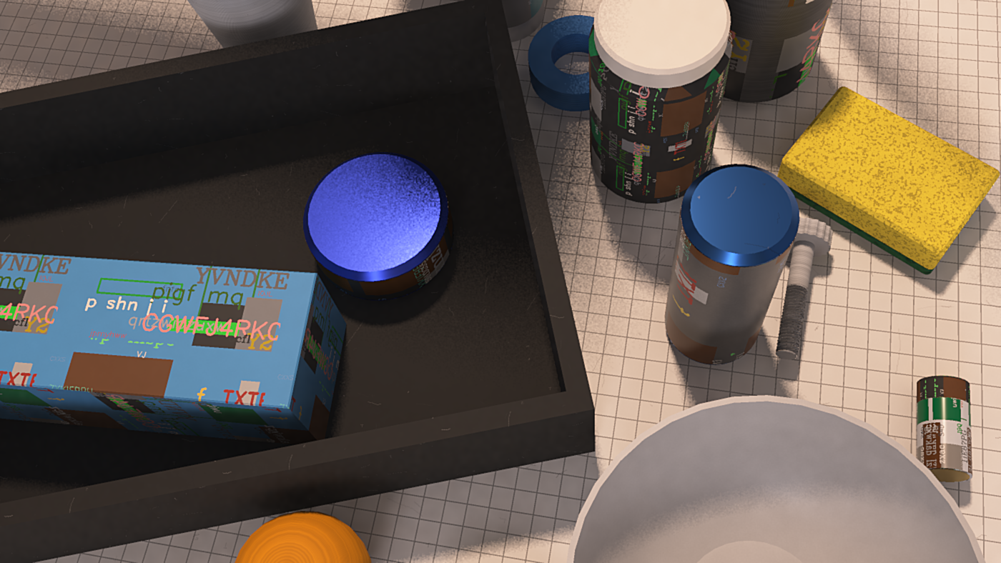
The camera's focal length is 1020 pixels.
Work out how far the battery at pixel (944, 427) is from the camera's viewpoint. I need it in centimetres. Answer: 51.9 centimeters
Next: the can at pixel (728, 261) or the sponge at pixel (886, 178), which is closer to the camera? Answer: The can
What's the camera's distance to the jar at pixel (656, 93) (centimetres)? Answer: 51.4 centimeters
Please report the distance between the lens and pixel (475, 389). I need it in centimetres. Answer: 57.4 centimeters
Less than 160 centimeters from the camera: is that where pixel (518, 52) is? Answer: Yep
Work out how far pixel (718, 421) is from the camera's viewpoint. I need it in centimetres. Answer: 50.0 centimeters
